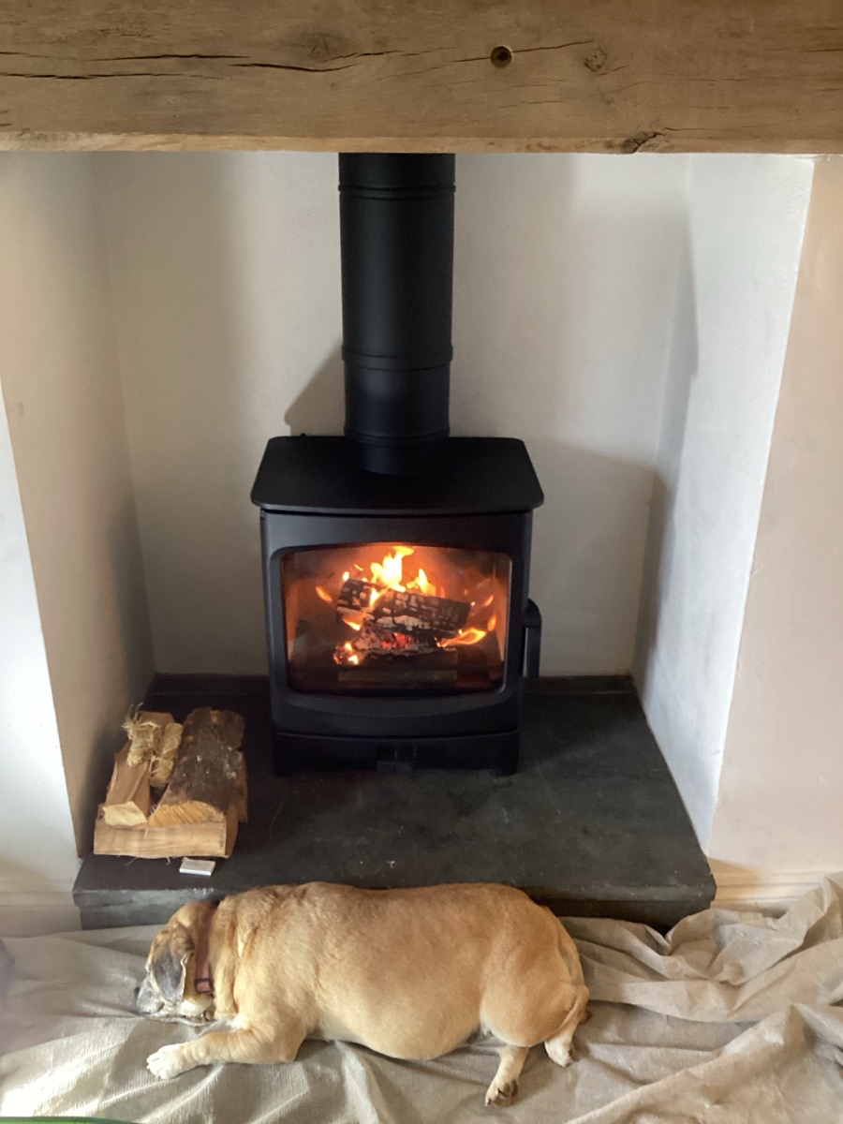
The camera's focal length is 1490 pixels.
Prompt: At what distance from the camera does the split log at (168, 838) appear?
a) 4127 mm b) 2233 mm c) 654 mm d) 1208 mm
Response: b

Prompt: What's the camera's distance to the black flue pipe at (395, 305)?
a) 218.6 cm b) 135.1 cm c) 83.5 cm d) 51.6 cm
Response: a

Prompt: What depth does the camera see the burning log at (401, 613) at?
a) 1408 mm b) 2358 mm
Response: b

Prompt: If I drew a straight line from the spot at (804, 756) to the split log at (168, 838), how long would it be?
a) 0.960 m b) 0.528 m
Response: a

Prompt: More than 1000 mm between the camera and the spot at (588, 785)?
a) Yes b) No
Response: a

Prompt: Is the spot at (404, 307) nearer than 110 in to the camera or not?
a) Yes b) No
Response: a

